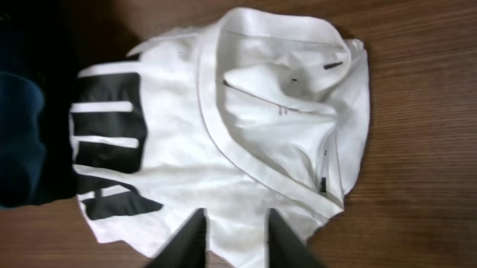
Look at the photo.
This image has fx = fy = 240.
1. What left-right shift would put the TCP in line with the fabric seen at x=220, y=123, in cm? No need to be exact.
left: 1 centimetre
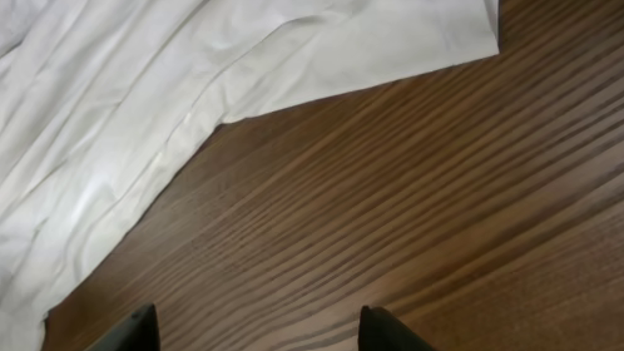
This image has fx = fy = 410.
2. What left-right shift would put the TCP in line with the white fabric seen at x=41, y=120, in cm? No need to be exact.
left: 18 centimetres
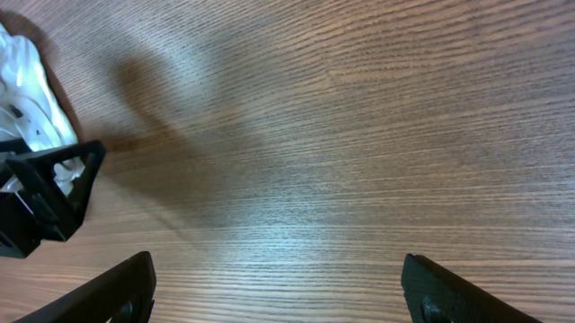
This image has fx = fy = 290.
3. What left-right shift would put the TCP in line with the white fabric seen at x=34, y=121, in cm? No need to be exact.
left: 24 centimetres
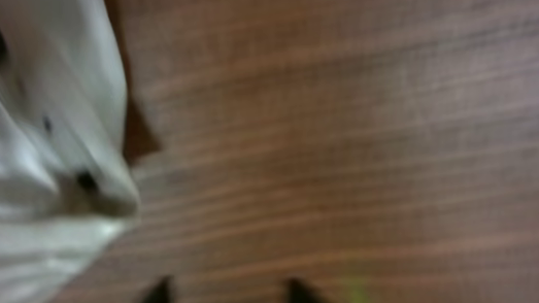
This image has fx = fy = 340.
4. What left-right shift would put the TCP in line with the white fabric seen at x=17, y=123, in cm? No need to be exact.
left: 8 centimetres
